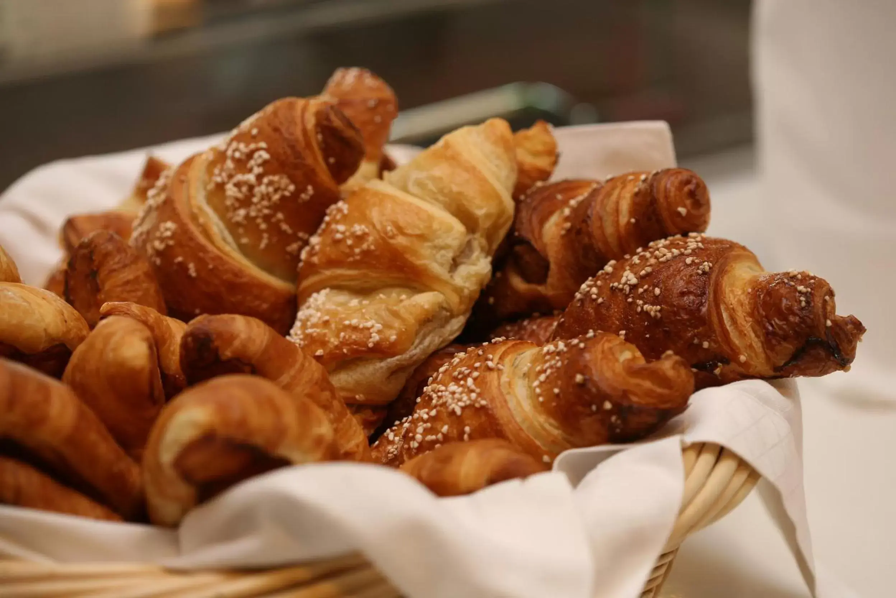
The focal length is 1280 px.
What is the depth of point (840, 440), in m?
0.652
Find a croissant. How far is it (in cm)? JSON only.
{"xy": [541, 397], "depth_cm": 47.9}
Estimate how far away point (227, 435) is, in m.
0.406
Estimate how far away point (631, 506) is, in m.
0.432
